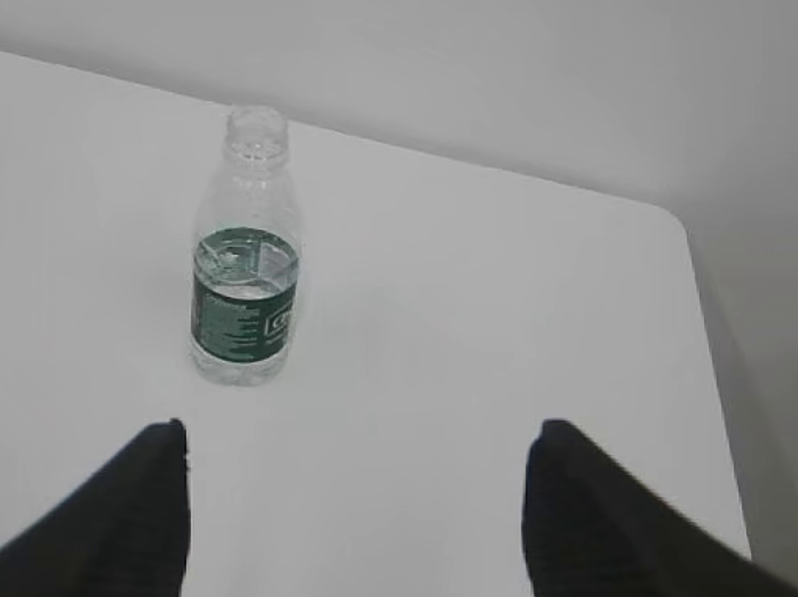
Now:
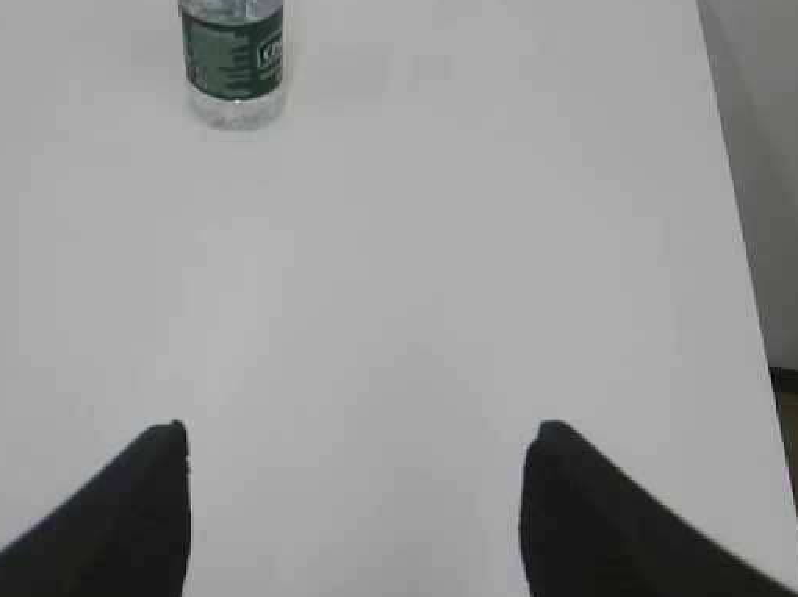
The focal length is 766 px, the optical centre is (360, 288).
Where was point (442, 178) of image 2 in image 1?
[444, 454]
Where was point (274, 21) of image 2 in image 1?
[287, 295]
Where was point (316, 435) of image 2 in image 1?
out of view
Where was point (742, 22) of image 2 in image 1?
[735, 285]
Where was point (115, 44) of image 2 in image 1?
[122, 284]
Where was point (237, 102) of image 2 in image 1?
[240, 364]
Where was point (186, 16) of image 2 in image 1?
[200, 285]
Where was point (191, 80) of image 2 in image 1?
[196, 338]
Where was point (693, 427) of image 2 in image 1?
out of view
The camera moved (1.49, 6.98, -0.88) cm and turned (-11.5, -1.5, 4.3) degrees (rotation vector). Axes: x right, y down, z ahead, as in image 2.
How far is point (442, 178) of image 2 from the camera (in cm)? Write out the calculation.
Match in image 1: (444, 454)
Lens distortion: small
Corrected for the turn = (444, 454) rotated by (11.5, 1.5, -4.3) degrees = (469, 291)
Disparity in y = 291 - 178 = 113 px
Pixels from centre = 291 - 288 = 3 px
Depth = (focal length · move down - pixels from centre · move ahead) / disparity = (766 · 6.98 - 3 · (-0.88)) / 113 = (5346.68 - (-2.64)) / 113 = 5349.32 / 113 = 47.3 cm
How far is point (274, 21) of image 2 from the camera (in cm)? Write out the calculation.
Match in image 1: (287, 295)
Lens distortion: small
Corrected for the turn = (287, 295) rotated by (11.5, 1.5, -4.3) degrees = (301, 145)
Disparity in y = 145 - 21 = 124 px
Pixels from centre = 145 - 288 = -143 px
Depth = (focal length · move down - pixels from centre · move ahead) / disparity = (766 · 6.98 - (-143) · (-0.88)) / 124 = (5346.68 - 125.84) / 124 = 5220.84 / 124 = 42.1 cm
